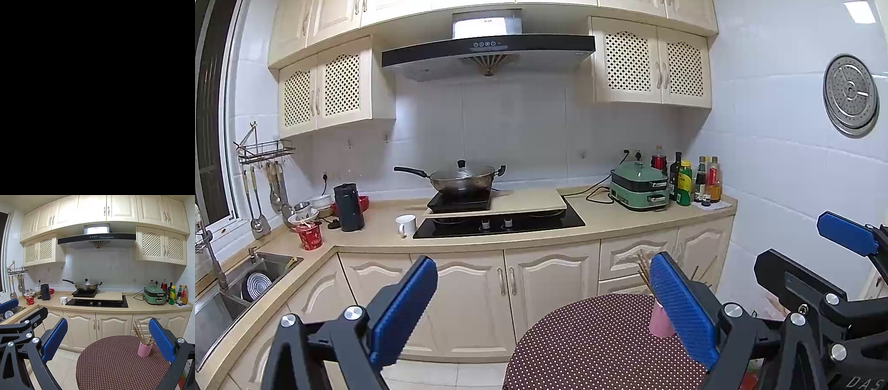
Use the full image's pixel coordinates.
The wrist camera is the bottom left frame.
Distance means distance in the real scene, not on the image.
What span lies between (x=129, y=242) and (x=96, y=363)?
117.7 centimetres

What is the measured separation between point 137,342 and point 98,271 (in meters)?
1.14

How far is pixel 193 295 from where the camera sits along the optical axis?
83.2 centimetres

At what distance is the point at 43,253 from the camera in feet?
4.23

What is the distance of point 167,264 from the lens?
49.99 inches

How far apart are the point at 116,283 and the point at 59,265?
98.1 centimetres

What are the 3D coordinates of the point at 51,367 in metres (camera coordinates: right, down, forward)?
(-0.639, 0.988, 1.001)

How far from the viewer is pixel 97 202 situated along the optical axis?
0.88m

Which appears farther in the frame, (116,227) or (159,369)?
(116,227)

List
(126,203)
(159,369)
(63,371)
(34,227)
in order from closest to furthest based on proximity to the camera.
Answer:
1. (159,369)
2. (126,203)
3. (63,371)
4. (34,227)

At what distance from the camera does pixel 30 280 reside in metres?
1.62

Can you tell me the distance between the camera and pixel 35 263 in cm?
135.1

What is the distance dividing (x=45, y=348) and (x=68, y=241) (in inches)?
45.51

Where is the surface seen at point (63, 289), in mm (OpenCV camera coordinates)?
(-594, -46, 1724)

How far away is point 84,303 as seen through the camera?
1.23 meters

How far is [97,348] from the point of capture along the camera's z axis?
632 mm

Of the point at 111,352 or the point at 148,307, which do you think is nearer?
the point at 111,352
